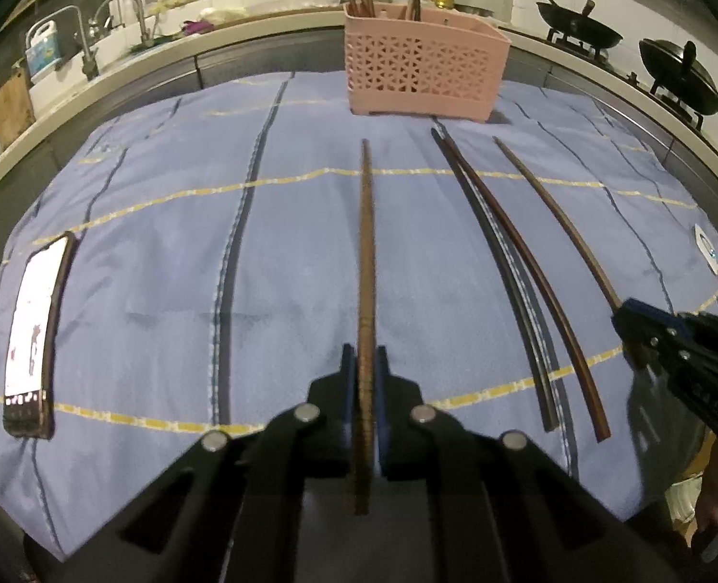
Quick one: depth of the surface at (128, 231) in centimeters?
Answer:
15.9
How far does the surface at (270, 136) lie from the point of view of this shot in centimeters?
Answer:
22.0
Answer this for the image: the surface at (442, 381) closer to the camera than the surface at (438, 184)?
Answer:
yes
The surface at (249, 355) or the surface at (383, 243): which one is nearer the camera?
Answer:
surface at (249, 355)
